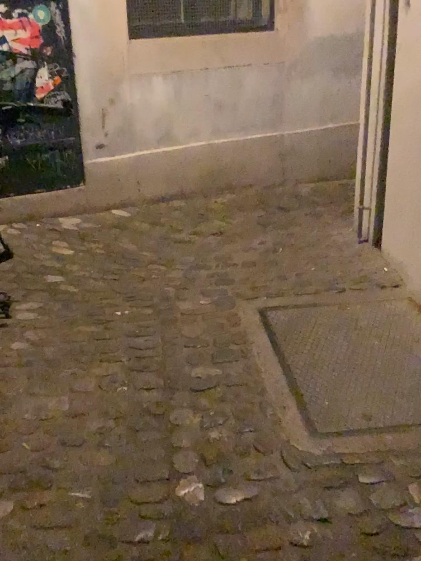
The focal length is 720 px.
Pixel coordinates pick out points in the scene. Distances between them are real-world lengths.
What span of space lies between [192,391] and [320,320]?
0.67 meters

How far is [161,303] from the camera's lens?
3058 millimetres

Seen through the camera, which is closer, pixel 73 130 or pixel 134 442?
pixel 134 442

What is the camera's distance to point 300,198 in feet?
15.0

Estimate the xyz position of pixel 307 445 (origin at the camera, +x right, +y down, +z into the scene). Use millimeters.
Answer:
(285, 486, 2131)

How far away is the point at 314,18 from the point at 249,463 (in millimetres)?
3452

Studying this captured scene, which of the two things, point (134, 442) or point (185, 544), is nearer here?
point (185, 544)

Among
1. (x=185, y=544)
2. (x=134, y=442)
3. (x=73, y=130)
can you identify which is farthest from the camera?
(x=73, y=130)

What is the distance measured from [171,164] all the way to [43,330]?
1871 mm

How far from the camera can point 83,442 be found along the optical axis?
2.17 metres

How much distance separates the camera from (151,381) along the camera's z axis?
2494 mm

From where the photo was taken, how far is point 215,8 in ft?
14.4

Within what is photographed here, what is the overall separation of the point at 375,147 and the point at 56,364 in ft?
6.09

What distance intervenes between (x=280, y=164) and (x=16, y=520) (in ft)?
11.1

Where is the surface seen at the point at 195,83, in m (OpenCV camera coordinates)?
(-0.09, -1.19, 4.36)

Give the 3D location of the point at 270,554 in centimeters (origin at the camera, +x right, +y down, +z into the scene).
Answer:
(15, 67, 176)

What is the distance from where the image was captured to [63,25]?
3.74 m

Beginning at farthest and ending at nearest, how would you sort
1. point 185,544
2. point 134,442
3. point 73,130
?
point 73,130 → point 134,442 → point 185,544

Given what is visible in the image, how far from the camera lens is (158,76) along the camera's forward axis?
4219 mm

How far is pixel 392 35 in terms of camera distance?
313cm

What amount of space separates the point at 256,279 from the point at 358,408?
3.57 feet

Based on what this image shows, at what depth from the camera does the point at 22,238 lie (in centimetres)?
372
